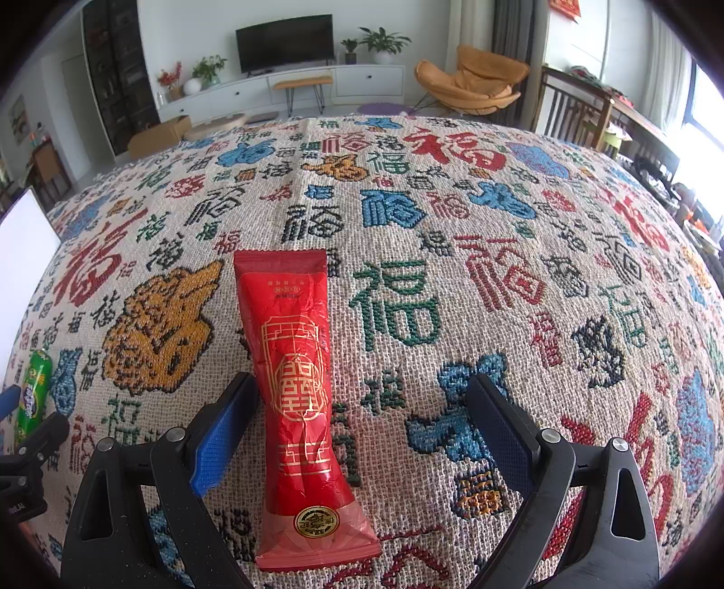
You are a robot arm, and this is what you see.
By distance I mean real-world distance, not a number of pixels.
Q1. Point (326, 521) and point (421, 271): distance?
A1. 5.1 inches.

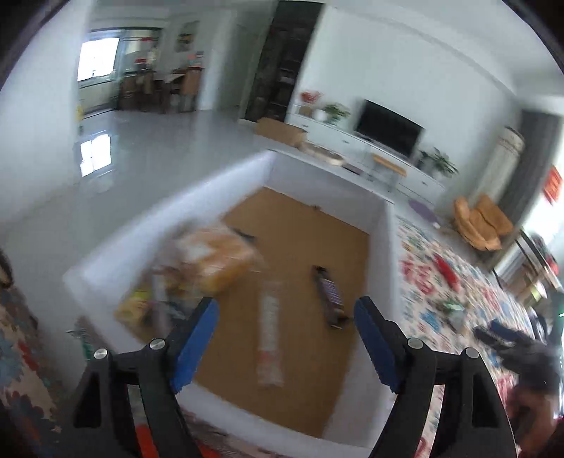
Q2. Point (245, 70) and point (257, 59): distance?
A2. 26.3 inches.

